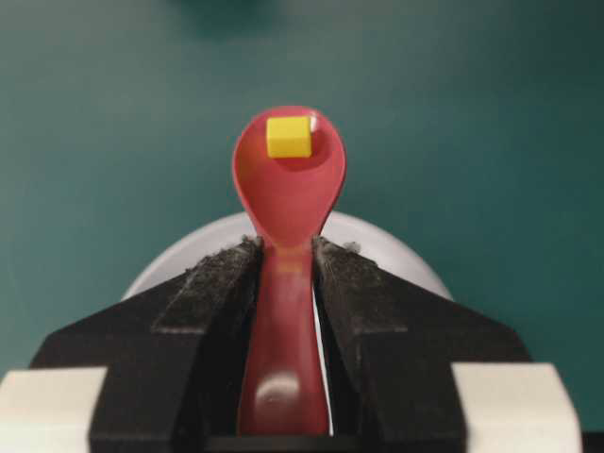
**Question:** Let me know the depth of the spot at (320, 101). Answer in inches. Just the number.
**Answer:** 16.5

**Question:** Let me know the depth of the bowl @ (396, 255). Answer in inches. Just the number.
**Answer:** 11.1

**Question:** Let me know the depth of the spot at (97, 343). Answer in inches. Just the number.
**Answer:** 3.3

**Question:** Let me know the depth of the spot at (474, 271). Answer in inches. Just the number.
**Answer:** 13.6

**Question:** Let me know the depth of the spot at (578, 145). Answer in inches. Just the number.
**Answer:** 15.3

